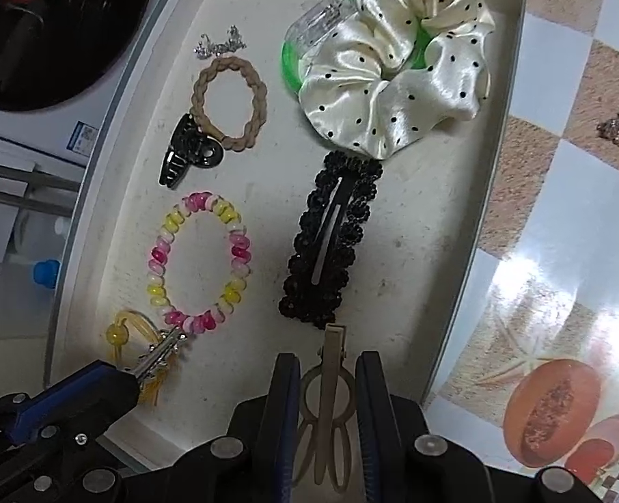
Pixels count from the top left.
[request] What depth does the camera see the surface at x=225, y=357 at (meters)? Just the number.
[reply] 0.208
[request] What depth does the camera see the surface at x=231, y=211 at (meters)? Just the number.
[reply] 0.214
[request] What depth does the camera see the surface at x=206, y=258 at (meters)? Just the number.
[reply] 0.217
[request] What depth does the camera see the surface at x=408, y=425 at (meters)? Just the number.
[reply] 0.088
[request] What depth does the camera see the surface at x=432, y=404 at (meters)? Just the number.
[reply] 0.174
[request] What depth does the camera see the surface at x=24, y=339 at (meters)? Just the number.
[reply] 0.561
